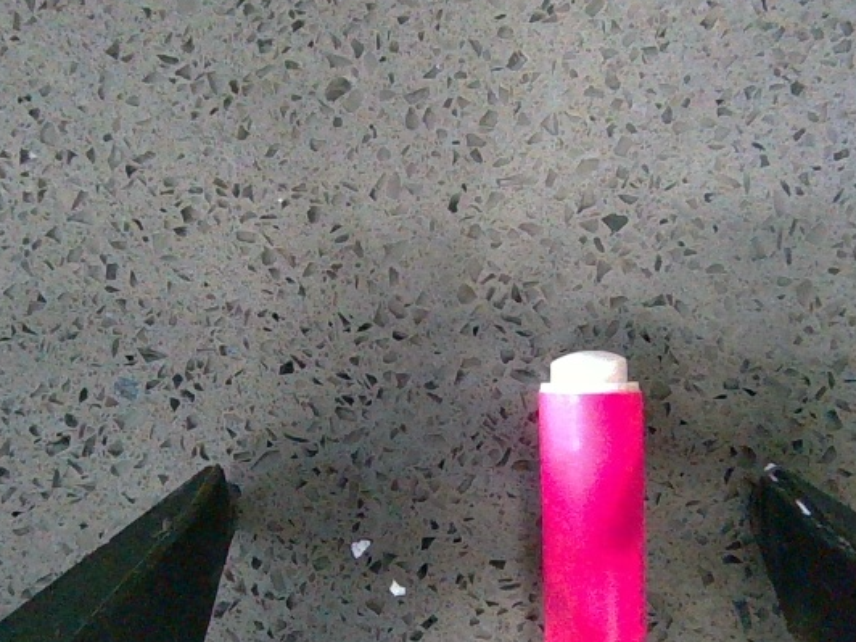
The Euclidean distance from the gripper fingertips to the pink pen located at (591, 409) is 2.2 centimetres.
